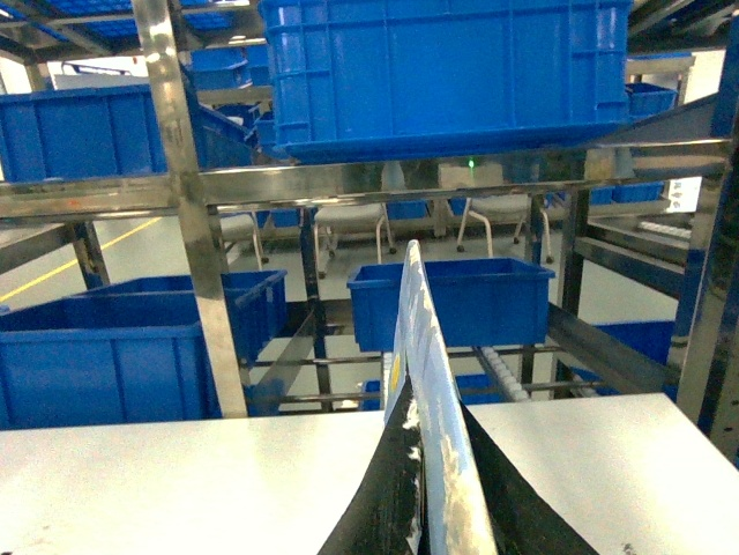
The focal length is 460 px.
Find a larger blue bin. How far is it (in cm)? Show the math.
Position in the image: (378, 80)
Endpoints: (273, 80), (624, 80)
Apparent span = 624 - 273 = 351 px
Actual span ~ 39.6 cm
Depth = focal length * actual span / apparent span = 460 * 39.6 / 351 = 51.9 cm
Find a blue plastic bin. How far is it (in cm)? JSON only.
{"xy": [491, 301], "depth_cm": 106.6}
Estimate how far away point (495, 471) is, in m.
0.07
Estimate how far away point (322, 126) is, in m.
0.53
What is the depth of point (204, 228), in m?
0.57
